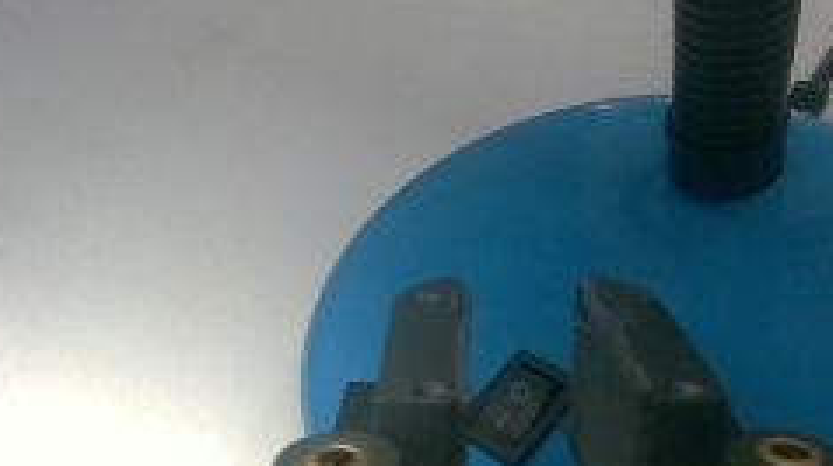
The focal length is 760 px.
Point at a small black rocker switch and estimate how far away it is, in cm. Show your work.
Pixel: (516, 404)
Opposite edges: (483, 451), (552, 367)
Span in pixels = √((552 - 483)² + (451 - 367)²) = 109 px
Real span ≈ 2.0 cm
Distance = focal length · real span / span in pixels = 760 · 2.0 / 109 = 13.9 cm
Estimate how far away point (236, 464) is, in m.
0.174
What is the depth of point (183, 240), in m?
0.230
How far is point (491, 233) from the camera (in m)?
0.166
